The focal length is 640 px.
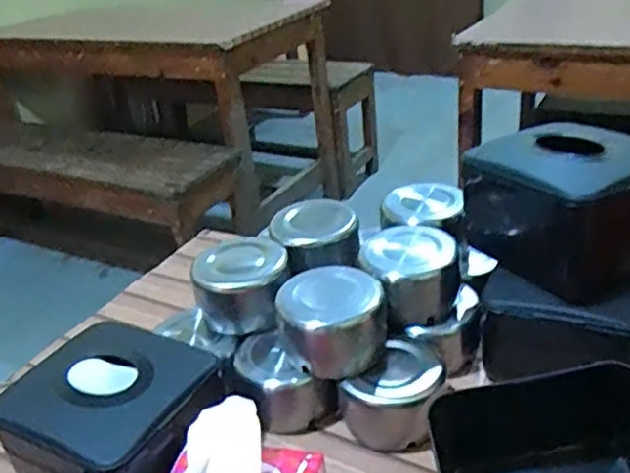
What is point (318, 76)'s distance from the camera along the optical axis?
2.246 meters

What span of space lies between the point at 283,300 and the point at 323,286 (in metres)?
0.032

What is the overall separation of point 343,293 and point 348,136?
6.444 feet

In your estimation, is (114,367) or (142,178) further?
(142,178)

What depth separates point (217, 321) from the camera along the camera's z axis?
53.8 cm

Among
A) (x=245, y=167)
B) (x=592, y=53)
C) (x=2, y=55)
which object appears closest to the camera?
(x=592, y=53)

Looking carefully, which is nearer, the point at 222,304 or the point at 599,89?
the point at 222,304

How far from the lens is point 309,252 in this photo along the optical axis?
1.882 ft

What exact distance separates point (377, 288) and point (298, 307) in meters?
0.061

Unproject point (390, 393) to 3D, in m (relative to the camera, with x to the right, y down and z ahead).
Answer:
(0.053, 0.111, 0.457)

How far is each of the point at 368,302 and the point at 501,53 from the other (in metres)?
1.169

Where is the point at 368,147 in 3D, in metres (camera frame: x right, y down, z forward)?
(0.218, -0.363, 2.610)

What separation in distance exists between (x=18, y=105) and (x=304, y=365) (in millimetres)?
2459

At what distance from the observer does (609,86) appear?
4.583 ft

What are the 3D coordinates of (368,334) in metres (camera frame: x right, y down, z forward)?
(0.040, 0.073, 0.478)

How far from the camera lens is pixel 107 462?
38.9 centimetres

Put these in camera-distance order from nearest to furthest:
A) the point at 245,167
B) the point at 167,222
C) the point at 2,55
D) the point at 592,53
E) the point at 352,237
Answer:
the point at 352,237 → the point at 592,53 → the point at 167,222 → the point at 245,167 → the point at 2,55

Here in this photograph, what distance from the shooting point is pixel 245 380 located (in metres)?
0.494

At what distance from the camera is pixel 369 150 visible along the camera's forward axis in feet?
8.618

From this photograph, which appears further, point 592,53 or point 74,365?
point 592,53

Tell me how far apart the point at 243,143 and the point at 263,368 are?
1.469 metres

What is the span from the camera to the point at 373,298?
47.7 centimetres

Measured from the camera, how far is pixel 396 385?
461 mm
